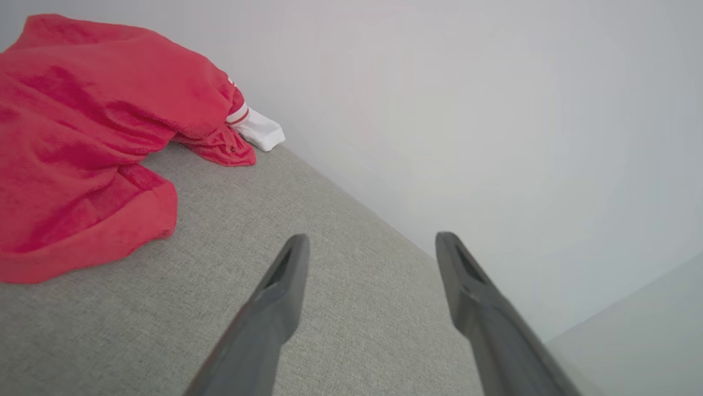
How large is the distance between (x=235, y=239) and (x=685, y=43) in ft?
2.276

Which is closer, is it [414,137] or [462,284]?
[462,284]

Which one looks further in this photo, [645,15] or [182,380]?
[645,15]

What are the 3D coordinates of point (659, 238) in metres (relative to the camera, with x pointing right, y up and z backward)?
(0.635, -0.085, -0.591)

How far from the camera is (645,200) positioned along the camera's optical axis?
557 millimetres

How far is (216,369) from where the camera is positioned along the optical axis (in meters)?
0.065

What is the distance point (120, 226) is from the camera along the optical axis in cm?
20.1

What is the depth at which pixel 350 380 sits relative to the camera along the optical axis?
0.774 ft

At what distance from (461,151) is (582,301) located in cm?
48.9

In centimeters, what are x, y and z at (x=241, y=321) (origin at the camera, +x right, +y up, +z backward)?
(-2.6, -2.9, -7.7)

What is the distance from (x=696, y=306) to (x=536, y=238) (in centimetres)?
46.2

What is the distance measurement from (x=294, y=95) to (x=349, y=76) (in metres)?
0.102

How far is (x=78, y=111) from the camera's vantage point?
20.7 cm

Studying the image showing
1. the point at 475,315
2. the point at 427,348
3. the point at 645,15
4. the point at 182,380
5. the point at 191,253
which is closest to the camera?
the point at 475,315

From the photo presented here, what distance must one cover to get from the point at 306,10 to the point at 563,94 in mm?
435

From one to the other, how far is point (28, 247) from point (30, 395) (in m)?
0.072

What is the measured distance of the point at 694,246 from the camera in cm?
58.6

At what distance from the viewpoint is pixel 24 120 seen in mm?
173

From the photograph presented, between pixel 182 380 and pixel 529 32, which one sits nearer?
pixel 182 380

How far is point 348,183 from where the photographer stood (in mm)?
618

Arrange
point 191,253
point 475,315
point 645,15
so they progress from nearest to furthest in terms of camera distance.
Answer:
point 475,315
point 191,253
point 645,15

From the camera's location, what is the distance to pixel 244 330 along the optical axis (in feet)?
0.244

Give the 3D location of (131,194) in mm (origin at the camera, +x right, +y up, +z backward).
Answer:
(-154, 3, -231)
